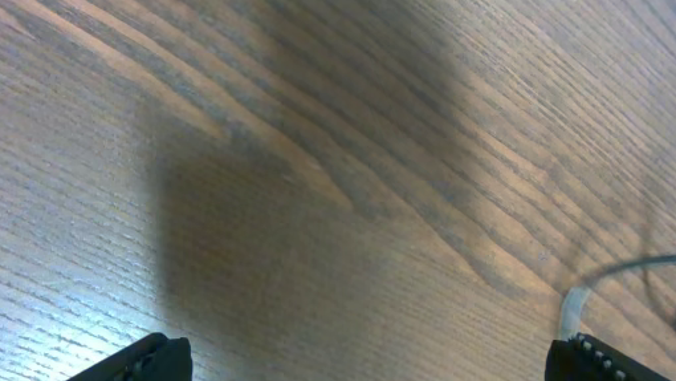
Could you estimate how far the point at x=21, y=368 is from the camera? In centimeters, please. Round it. It's about 15 centimeters away.
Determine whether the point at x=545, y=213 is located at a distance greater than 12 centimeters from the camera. yes
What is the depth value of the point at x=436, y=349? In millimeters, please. Looks like 199 millimeters.
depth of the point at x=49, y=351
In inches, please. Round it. It's about 6 inches away.
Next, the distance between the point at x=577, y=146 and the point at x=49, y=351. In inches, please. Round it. Best guess: 10 inches.
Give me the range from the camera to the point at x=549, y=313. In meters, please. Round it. It's about 0.22 meters away.
